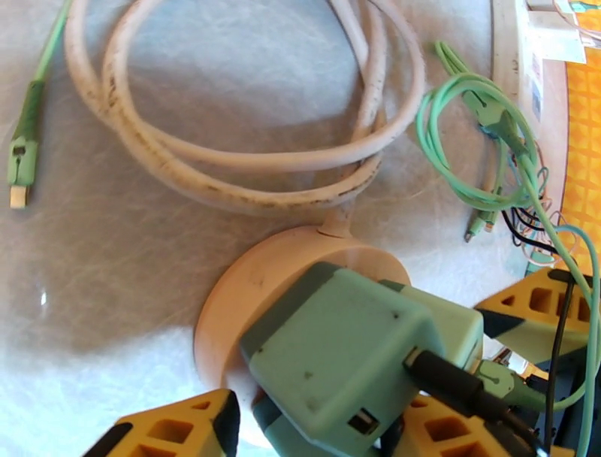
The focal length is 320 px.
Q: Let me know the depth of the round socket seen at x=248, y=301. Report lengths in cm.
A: 9.8 cm
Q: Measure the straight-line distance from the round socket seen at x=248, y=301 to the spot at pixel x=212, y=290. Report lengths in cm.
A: 2.4 cm
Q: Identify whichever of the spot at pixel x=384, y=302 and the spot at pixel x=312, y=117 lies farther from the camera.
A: The spot at pixel x=312, y=117
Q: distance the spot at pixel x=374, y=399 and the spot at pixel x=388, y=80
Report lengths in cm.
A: 13.7 cm
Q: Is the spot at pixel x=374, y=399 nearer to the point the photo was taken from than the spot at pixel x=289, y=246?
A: Yes
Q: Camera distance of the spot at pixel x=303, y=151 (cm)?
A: 12.2 cm
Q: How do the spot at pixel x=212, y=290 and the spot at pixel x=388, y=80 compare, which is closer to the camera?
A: The spot at pixel x=212, y=290
